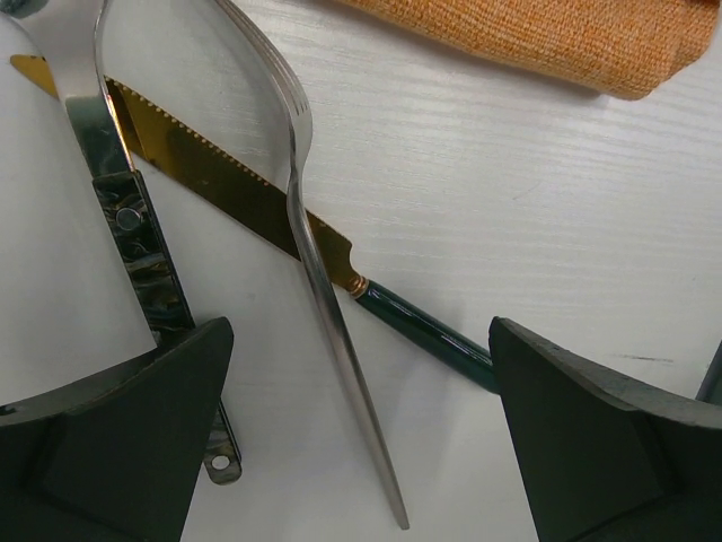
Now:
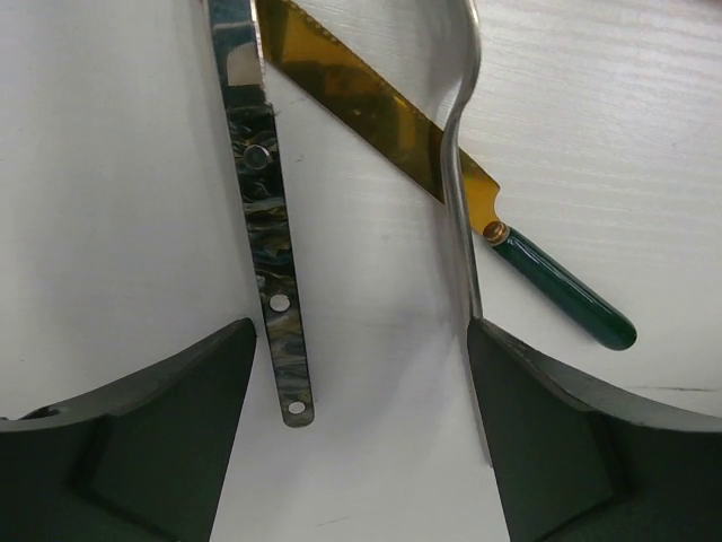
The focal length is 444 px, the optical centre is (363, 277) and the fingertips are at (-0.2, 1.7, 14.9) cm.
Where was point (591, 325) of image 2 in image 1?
[469, 370]
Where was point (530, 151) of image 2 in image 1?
[380, 210]
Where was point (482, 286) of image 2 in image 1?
[353, 337]
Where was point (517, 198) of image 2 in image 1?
[372, 252]
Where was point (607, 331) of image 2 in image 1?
[486, 375]
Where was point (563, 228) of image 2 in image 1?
[423, 279]
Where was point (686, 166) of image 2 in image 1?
[531, 217]
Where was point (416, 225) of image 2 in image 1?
[280, 283]
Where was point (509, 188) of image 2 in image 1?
[364, 244]
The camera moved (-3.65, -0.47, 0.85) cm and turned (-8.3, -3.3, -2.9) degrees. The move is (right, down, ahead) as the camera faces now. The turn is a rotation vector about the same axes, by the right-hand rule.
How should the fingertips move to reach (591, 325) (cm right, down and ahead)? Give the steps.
In image 1: (469, 370)
Lens distortion: small
Corrected for the turn = (469, 370) rotated by (8.3, 3.3, 2.9) degrees = (491, 311)
Parallax in x = 491 − 591 = -100 px
Pixels from centre = 491 − 363 = 128 px
Depth = (focal length × move right − pixels from centre × move ahead) / parallax = (444 × (-3.65) − 128 × 0.85) / (-100) = (-1620.6 − 108.8) / (-100) = -1729.4 / (-100) = 17.3 cm
Right of the camera = (x − centre x) × depth / focal length = (591 − 363) × 17.3 / 444 = 8.9 cm
Down from the camera = (y − centre y) × depth / focal length = (325 − 277) × 17.3 / 444 = 1.9 cm
From the fingertips = (right, down, depth) − fingertips = (8.9, 1.9, 17.3) − (-0.2, 1.7, 14.9) = (9.1, 0.2, 2.4) cm
Between the fingers? no
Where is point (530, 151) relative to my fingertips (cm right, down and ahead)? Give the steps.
In image 1: (380, 210)
Lens distortion: small
Corrected for the turn = (380, 210) rotated by (8.3, 3.3, 2.9) degrees = (412, 144)
Parallax in x = 412 − 530 = -118 px
Pixels from centre = 412 − 363 = 49 px
Depth = (focal length × move right − pixels from centre × move ahead) / parallax = (444 × (-3.65) − 49 × 0.85) / (-118) = (-1620.6 − 41.65) / (-118) = -1662.25 / (-118) = 14.1 cm
Right of the camera = (x − centre x) × depth / focal length = (530 − 363) × 14.1 / 444 = 5.3 cm
Down from the camera = (y − centre y) × depth / focal length = (151 − 277) × 14.1 / 444 = -4.0 cm
From the fingertips = (right, down, depth) − fingertips = (5.3, -4.0, 14.1) − (-0.2, 1.7, 14.9) = (5.5, -5.7, -0.8) cm
Between the fingers? no
